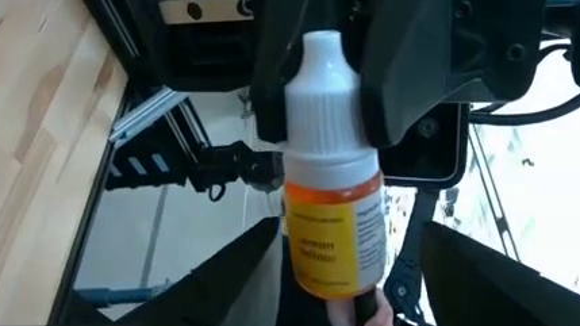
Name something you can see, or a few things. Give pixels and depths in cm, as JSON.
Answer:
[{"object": "small bottle", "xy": [333, 206], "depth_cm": 7.3}]

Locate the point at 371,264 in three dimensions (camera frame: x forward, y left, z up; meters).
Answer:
(0.078, -0.015, -0.018)

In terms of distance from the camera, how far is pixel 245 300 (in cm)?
7.1

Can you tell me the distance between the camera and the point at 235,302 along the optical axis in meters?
0.066

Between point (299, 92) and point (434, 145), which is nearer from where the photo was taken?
point (299, 92)

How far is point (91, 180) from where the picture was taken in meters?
0.492

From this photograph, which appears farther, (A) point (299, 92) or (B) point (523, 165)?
(B) point (523, 165)

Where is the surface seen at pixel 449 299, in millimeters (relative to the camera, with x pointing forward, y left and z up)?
(87, -32, -28)

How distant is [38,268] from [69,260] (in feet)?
0.142

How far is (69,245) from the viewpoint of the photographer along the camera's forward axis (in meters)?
0.445

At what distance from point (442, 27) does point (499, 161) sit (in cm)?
416.5

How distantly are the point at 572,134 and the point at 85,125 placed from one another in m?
3.813

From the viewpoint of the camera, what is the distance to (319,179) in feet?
0.236

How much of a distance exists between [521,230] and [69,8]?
12.243ft

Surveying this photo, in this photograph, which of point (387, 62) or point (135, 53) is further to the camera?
point (135, 53)

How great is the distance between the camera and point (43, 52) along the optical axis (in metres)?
0.432

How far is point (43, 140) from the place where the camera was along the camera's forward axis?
424mm

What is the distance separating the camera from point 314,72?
7.0cm
